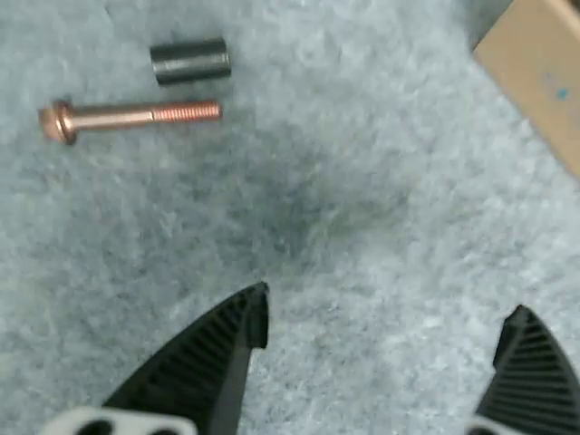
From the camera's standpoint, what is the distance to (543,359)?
9.6cm

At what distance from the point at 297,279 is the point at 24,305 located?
11.0 centimetres

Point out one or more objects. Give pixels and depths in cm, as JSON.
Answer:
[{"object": "copper bolt", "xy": [128, 117], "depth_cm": 18.0}, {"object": "short black sleeve", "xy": [191, 61], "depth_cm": 18.4}]

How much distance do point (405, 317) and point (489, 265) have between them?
47mm

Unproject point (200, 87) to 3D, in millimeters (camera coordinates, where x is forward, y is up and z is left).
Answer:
(194, 62, 47)

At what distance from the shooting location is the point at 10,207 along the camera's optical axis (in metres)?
0.172

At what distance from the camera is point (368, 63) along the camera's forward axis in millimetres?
207

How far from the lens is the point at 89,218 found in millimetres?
174

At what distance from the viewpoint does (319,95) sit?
200 millimetres

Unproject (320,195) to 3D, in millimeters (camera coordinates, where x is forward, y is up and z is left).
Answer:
(188, 10, -9)

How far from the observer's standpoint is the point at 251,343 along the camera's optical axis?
113 millimetres

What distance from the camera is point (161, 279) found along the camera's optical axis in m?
0.172

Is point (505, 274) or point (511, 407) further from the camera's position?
point (505, 274)

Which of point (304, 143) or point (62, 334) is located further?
point (304, 143)

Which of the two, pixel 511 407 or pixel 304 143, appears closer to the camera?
pixel 511 407

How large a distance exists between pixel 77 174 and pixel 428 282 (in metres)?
0.161

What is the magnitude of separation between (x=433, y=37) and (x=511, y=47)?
0.129ft

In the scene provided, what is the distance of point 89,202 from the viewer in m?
0.176
